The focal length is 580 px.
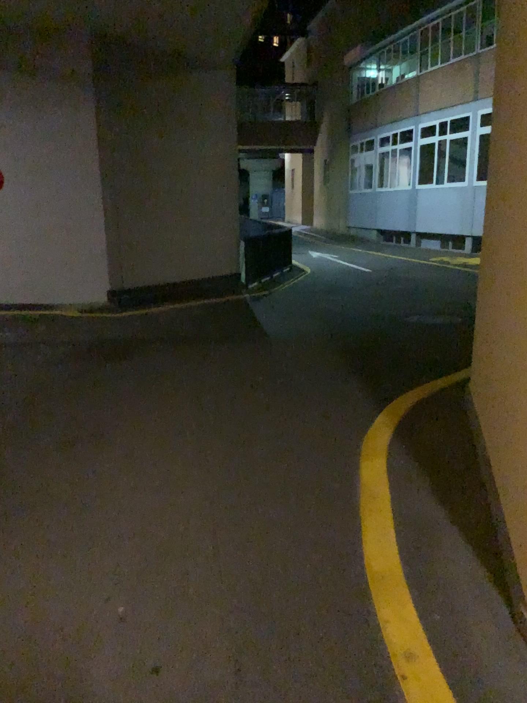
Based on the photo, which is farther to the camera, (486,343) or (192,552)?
(486,343)

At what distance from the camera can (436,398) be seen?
4.49 m

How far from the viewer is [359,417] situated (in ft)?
13.5

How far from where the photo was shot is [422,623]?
6.90 ft

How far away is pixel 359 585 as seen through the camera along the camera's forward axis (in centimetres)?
232

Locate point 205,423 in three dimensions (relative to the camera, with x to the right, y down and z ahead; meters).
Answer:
(-0.39, 0.55, 4.05)

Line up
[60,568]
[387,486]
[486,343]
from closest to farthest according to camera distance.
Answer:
[60,568] < [387,486] < [486,343]

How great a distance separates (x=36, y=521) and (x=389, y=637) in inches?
67.4

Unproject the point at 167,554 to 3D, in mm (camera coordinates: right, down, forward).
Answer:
(-412, 915, 2525)

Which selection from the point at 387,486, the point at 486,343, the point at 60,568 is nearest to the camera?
the point at 60,568

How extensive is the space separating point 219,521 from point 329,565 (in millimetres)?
604

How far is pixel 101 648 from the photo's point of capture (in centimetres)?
201

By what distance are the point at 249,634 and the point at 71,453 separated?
190 centimetres

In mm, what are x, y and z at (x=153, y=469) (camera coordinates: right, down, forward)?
(-623, 721, 3334)

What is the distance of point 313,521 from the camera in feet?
9.14

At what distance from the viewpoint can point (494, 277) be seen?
11.3 feet

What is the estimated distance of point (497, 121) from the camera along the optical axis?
326cm

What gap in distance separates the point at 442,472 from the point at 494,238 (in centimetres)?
142

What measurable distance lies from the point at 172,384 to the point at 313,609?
9.58ft

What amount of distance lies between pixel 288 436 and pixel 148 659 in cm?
198

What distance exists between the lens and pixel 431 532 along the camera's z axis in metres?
2.65

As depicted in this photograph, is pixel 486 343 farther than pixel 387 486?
Yes
